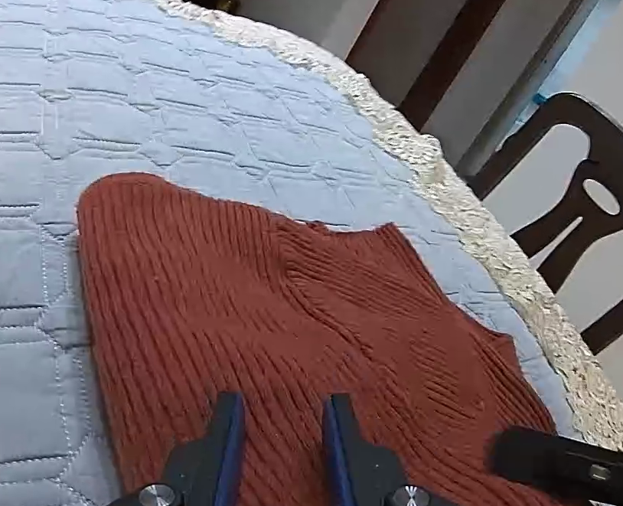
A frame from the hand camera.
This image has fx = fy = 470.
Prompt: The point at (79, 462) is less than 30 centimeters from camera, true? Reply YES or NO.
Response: YES

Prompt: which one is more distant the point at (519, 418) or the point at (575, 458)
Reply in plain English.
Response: The point at (519, 418) is the farther one.

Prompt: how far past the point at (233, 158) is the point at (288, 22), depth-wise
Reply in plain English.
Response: Around 222.6 centimeters deeper.

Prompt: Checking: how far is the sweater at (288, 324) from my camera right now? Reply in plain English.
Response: I'd say 16.1 centimeters.

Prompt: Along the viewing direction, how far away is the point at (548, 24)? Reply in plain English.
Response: That's 240.9 centimeters.

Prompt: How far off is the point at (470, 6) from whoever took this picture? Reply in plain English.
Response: The depth is 266.3 centimeters.

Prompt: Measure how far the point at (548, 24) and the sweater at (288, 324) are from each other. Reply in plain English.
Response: Roughly 305.6 centimeters.

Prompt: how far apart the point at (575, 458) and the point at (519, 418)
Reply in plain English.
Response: About 7.3 centimeters.

